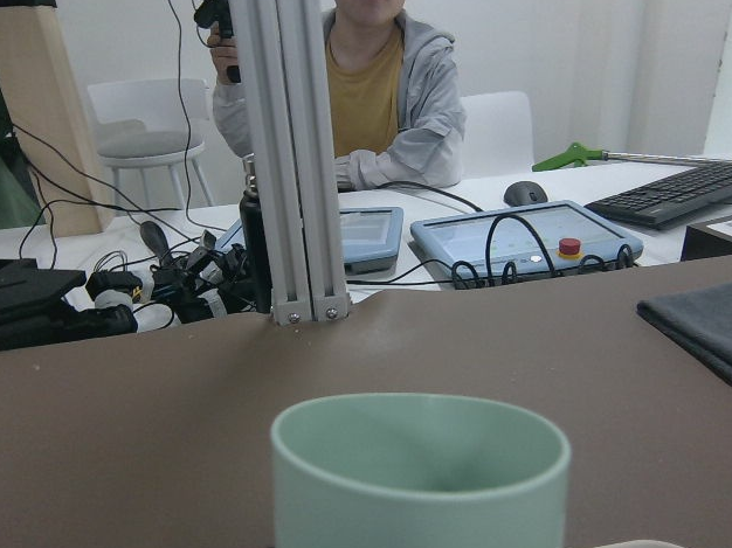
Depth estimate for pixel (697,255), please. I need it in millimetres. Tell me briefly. From the viewpoint of this photo, pixel (697,255) is 751 mm away.
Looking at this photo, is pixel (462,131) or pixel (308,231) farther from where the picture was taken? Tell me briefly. Between pixel (462,131) and pixel (308,231), the object deeper in the scene is pixel (462,131).
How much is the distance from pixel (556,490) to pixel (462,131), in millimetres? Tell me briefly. Taking depth into account, pixel (556,490) and pixel (462,131) are 1074 mm apart.
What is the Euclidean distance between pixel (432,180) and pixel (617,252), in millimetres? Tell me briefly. In the real scene, pixel (432,180) and pixel (617,252) are separated by 495 mm, point to point.
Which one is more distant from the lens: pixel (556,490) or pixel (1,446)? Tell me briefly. Of pixel (556,490) and pixel (1,446), the one with the larger depth is pixel (1,446).
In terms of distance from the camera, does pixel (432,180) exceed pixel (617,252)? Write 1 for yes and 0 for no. 1
